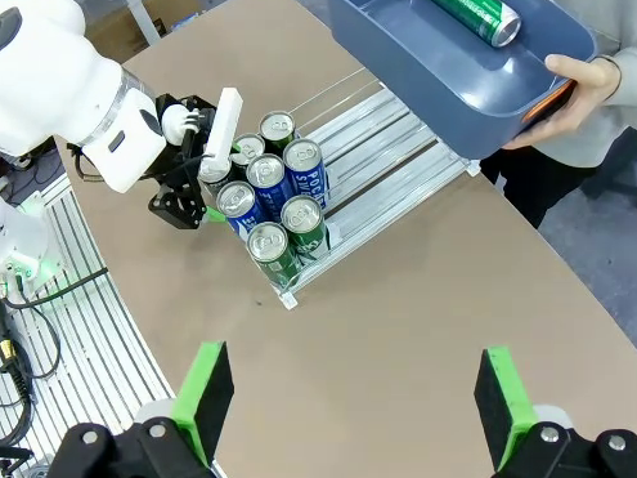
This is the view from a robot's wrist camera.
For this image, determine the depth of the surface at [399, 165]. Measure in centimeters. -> The depth is 73.8 centimeters.
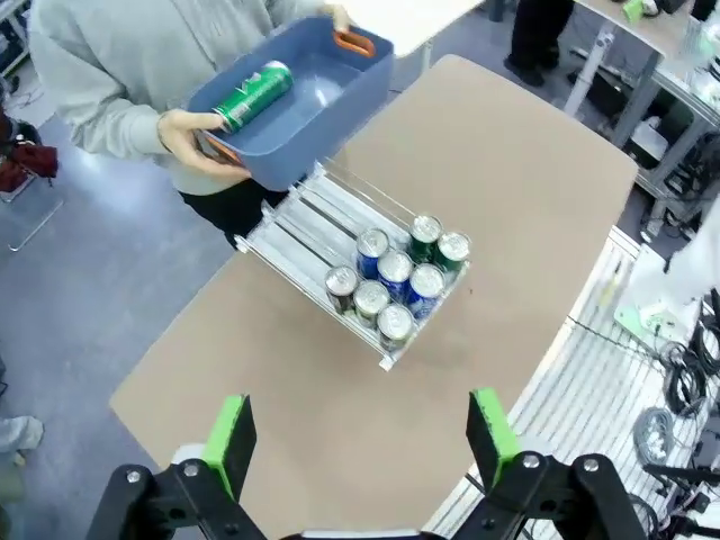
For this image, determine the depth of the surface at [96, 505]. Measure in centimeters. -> The depth is 131.1 centimeters.
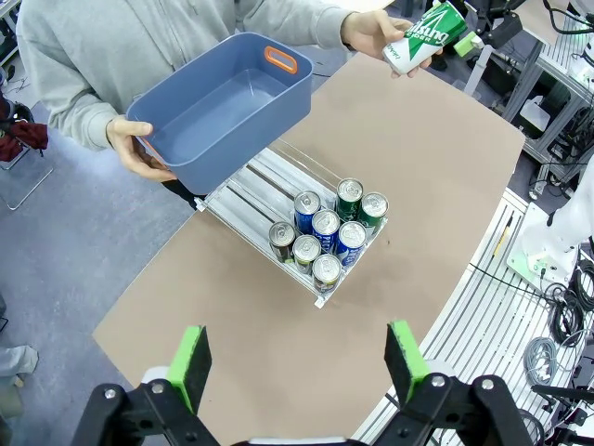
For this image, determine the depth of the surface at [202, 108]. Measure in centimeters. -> The depth is 58.3 centimeters.
